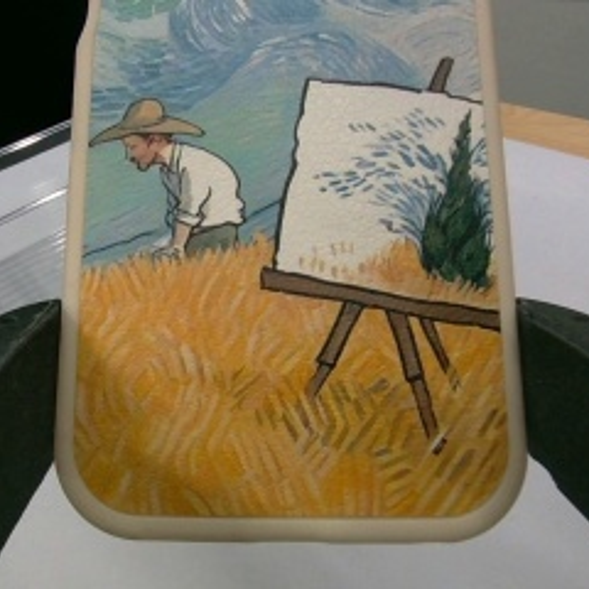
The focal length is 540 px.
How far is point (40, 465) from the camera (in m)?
0.080
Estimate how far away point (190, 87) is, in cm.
8.8
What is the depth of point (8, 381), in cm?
7.0
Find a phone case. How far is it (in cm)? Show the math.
Pixel: (288, 354)
Endpoints: (67, 271), (511, 271)
Span in the image = 511 − 67 = 444 px
Actual span ≈ 7.0 cm
Distance from the camera = focal length × actual span / span in the image = 540 × 7.0 / 444 = 8.5 cm
